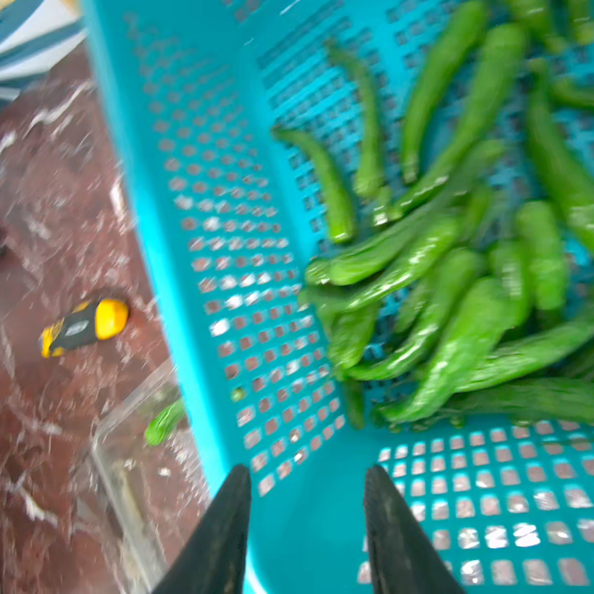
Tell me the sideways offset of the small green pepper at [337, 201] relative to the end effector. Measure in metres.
0.02 metres to the right
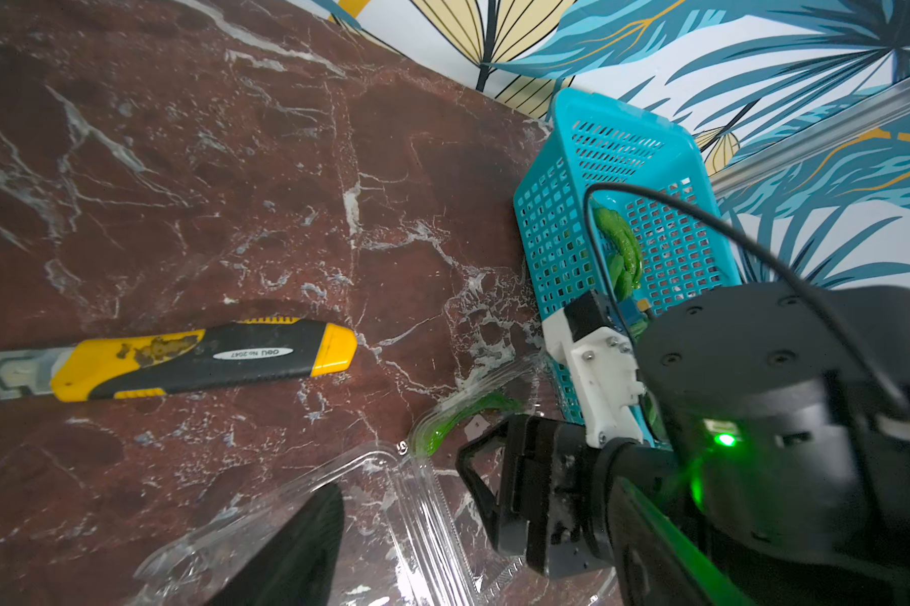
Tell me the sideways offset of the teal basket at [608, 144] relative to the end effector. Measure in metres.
0.14 metres to the right
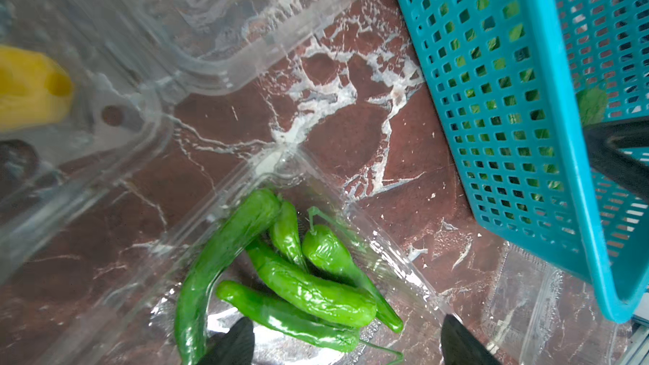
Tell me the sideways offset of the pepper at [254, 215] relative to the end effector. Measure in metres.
0.05 metres to the left
